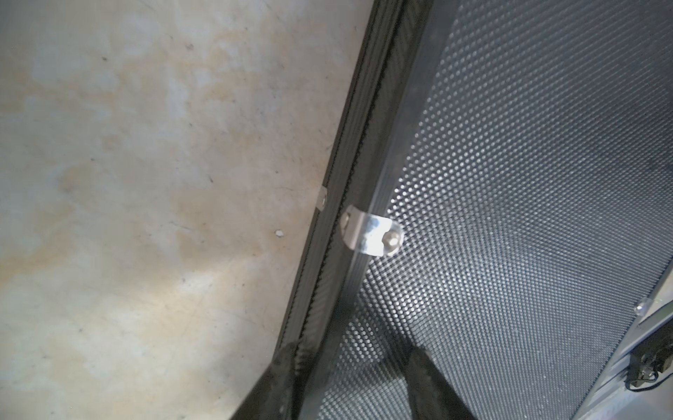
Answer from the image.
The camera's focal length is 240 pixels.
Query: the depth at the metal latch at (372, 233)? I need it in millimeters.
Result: 69 millimeters.
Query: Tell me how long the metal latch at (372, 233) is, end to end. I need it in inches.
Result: 0.8 inches.
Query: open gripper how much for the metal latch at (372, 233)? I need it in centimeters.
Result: 1.1 centimeters.
